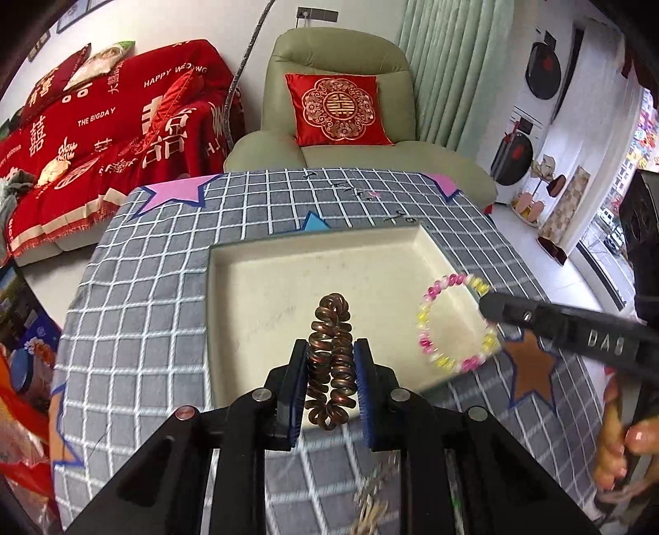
Length of the straight line joining point (x=157, y=214) and point (x=126, y=358) in centimetres? Reply in plain English. Around 26.0cm, point to point.
What distance is there between point (x=209, y=324) and point (x=211, y=172) in centimetres? Reply in plain English. Just about 73.2cm.
which of point (x=211, y=172) and point (x=157, y=214) does the camera see from farther away
Reply in plain English. Point (x=211, y=172) is further.
Camera distance of point (x=419, y=271) in centimetres? Reply in plain English. Depth: 32.8cm.
how far is it point (x=130, y=204) to point (x=419, y=271)
(Unit: centimetres) Reply in plain English. That's roughly 52.6cm.
Estimate how far from the lens point (x=126, y=358) is. (Unit: centimetres) Reply in plain English. It's roughly 19.4cm from the lens.
I'd like the distance from the camera to point (x=130, y=204). (Unit: centimetres) Reply in plain English. 36.0cm from the camera.
Is point (x=209, y=324) more remote from the camera than point (x=264, y=317)? True or false? false
